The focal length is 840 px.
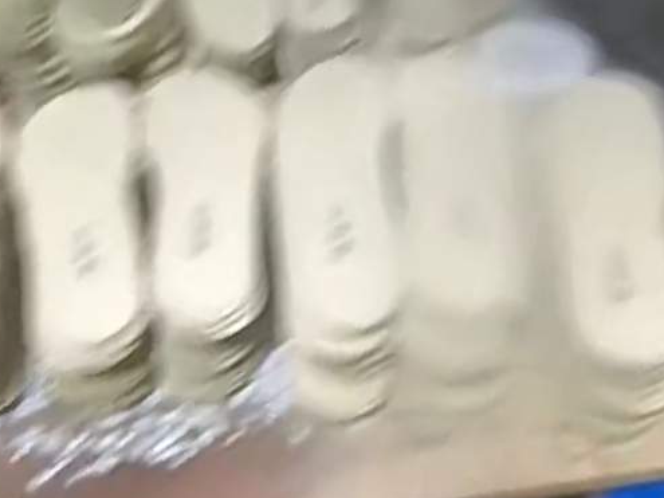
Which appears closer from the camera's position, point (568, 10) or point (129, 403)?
point (129, 403)

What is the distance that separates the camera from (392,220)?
536 mm

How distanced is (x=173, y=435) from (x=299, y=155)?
0.210m

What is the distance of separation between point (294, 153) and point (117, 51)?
0.607ft

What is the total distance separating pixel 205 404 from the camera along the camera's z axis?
1.883 ft

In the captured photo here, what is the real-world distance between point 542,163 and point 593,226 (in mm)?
56

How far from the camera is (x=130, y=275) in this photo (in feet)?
1.762

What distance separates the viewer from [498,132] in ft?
1.893

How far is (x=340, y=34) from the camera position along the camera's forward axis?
0.726 m

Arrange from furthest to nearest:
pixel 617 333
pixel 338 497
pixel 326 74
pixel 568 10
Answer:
pixel 568 10 → pixel 326 74 → pixel 338 497 → pixel 617 333

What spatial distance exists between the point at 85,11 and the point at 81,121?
0.088 metres

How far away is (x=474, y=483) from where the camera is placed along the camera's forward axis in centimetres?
55.0

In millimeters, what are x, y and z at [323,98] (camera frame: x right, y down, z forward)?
(-6, -112, 621)

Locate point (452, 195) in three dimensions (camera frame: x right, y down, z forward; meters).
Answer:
(0.079, -0.035, 0.544)

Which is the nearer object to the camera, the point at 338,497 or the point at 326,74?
the point at 338,497

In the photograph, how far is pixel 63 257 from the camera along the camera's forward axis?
53.8 centimetres

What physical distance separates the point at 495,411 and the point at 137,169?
29.8 cm

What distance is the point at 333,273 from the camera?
0.529 metres

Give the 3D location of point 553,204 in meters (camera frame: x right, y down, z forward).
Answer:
(0.141, -0.028, 0.531)

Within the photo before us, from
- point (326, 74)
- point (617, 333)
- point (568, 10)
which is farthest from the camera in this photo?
point (568, 10)

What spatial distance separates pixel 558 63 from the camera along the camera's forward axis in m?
0.705

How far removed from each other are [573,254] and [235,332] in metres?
0.213
